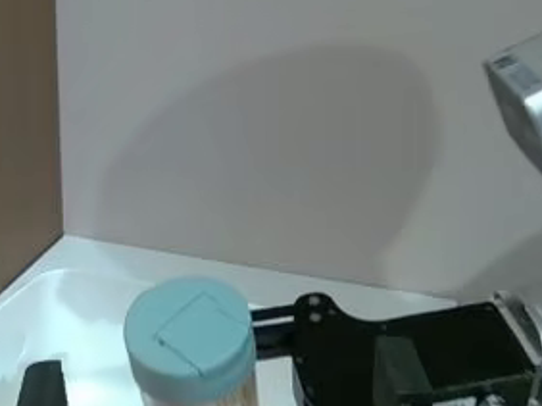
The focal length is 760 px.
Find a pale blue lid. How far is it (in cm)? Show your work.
Pixel: (189, 333)
Opposite edges: (127, 353), (250, 329)
Span in pixels = √((250 - 127)² + (353 - 329)²) = 125 px
Physical span ≈ 4.8 cm
Distance = focal length · physical span / span in pixels = 760 · 4.8 / 125 = 29.2 cm
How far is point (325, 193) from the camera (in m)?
0.86
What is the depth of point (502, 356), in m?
0.32
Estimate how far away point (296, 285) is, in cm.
88.6
